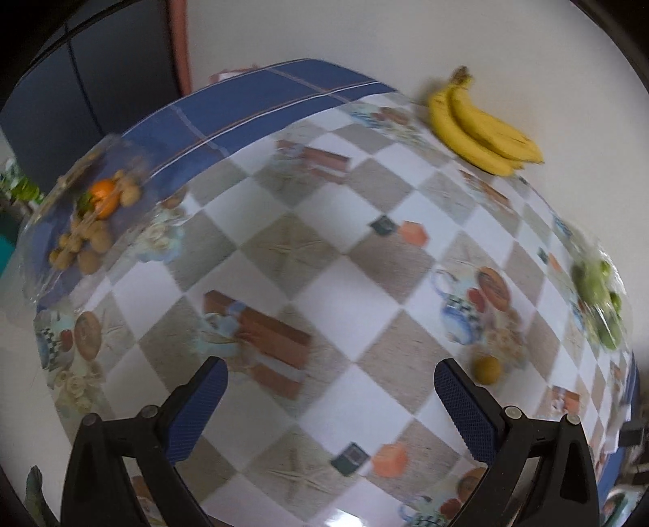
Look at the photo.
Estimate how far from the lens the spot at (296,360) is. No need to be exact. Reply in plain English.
Somewhere near 18 centimetres.
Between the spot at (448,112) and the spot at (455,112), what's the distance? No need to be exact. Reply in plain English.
Roughly 1 centimetre.
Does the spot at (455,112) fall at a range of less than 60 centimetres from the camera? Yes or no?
Yes.
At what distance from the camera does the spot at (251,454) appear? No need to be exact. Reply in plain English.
Somewhere near 14 centimetres.
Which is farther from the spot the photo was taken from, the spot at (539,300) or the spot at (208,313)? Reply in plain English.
I'd go with the spot at (539,300).
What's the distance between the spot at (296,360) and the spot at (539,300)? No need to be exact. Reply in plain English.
About 28 centimetres apart.
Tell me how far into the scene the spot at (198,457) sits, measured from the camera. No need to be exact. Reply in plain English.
Close to 14 centimetres.
